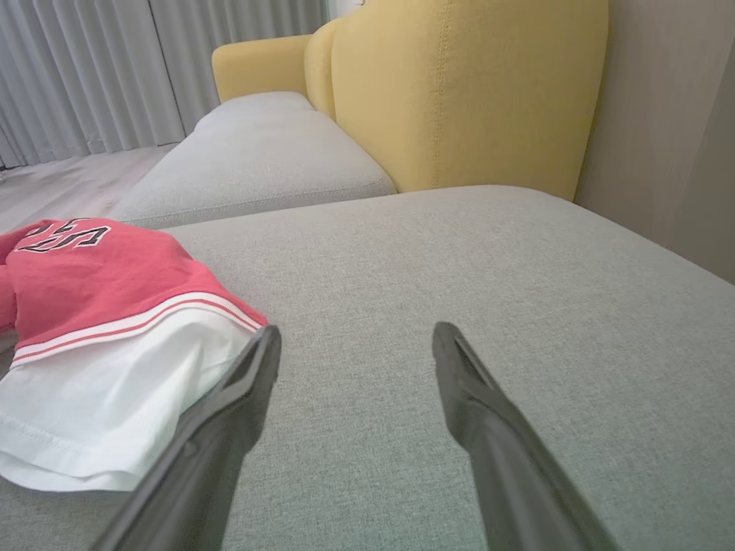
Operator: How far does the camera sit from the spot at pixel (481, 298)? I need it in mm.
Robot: 286
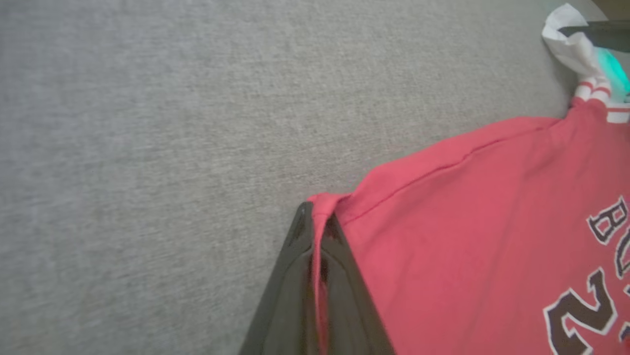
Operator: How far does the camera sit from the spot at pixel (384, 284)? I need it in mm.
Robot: 99
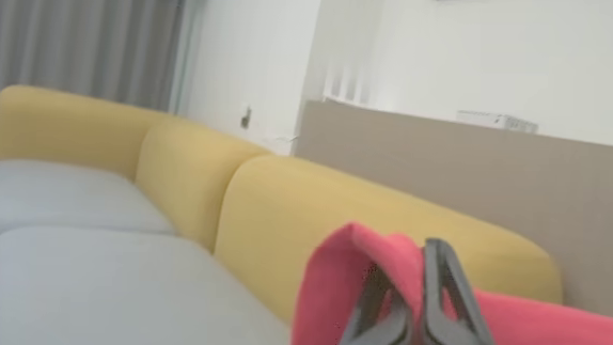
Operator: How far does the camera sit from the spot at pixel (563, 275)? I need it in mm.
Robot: 981
